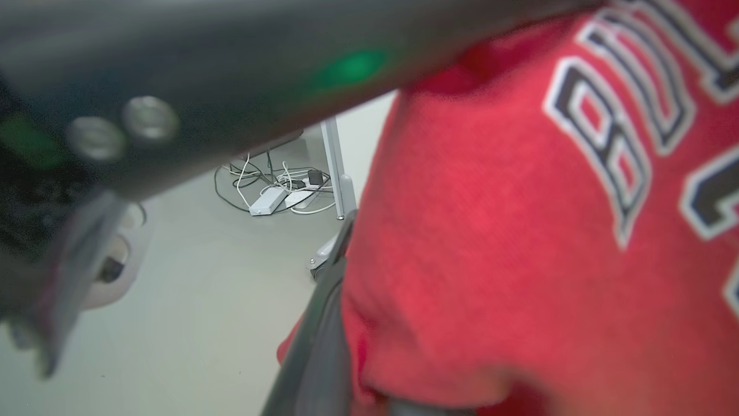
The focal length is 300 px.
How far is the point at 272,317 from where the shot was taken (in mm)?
746

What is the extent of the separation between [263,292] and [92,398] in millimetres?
405

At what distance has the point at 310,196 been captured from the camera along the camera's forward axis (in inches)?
50.57

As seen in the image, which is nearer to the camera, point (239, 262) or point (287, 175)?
point (239, 262)

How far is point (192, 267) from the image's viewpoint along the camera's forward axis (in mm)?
957

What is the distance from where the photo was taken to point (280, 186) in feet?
4.454

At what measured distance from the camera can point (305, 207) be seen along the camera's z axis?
1.225m

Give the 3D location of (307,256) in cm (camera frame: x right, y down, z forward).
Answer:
(-19.5, 15.1, 94.5)

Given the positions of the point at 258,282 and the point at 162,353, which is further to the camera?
the point at 258,282

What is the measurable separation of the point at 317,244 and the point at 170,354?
47.6 centimetres

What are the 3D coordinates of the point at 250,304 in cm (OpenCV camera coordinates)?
(-31.6, 25.5, 79.2)

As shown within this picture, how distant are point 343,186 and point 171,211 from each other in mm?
933

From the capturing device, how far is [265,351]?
66.6cm

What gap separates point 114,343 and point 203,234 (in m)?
0.471

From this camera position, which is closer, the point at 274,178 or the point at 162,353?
the point at 162,353

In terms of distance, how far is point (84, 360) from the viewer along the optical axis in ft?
2.270

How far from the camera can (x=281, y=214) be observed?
3.896ft
